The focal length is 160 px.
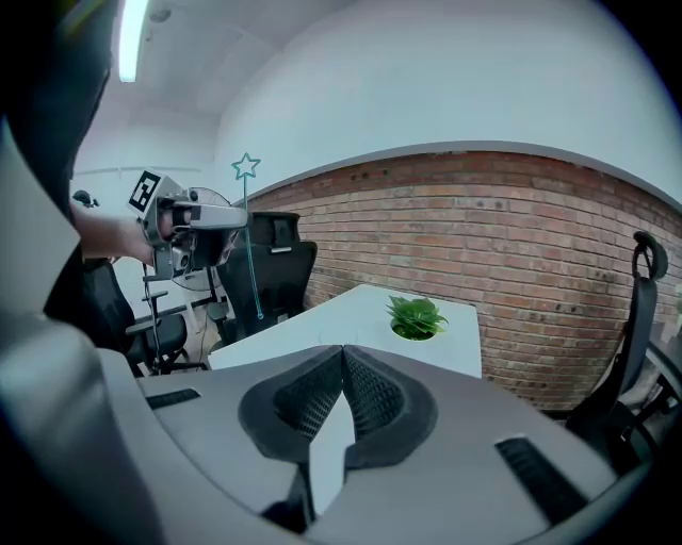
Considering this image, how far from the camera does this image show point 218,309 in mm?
852

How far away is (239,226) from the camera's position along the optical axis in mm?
191

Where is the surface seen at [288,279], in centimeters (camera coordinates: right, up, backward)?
(-28.3, -7.5, -83.5)

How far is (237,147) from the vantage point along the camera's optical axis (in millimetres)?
1467

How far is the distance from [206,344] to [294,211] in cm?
171.1

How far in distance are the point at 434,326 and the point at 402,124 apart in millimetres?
809

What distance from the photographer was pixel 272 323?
80.6cm

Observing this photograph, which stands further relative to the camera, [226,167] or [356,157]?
[226,167]

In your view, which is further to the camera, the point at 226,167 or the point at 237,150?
the point at 226,167

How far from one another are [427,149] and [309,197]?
819 millimetres

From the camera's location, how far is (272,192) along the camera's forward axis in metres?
1.362

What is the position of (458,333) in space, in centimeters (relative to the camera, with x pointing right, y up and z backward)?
(38.8, -22.6, -43.8)

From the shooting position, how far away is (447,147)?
521 millimetres

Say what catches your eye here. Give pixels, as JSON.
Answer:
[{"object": "plain white wall", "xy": [481, 97]}]

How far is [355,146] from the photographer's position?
703mm

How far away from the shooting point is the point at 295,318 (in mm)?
578

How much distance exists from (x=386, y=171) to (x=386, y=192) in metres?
0.113
